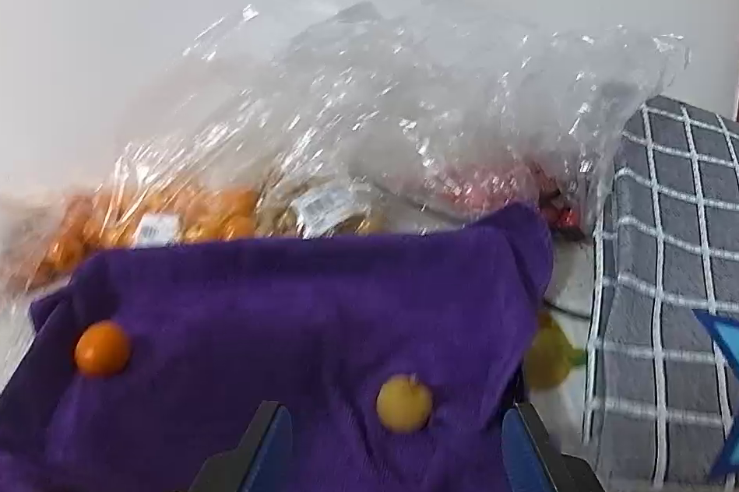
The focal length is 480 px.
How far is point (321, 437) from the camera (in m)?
0.25
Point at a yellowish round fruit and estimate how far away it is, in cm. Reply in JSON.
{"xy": [406, 402], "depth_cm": 23.5}
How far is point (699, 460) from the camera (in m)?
0.18
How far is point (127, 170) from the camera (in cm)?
40.3
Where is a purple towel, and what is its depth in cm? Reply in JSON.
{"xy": [307, 325], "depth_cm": 31.1}
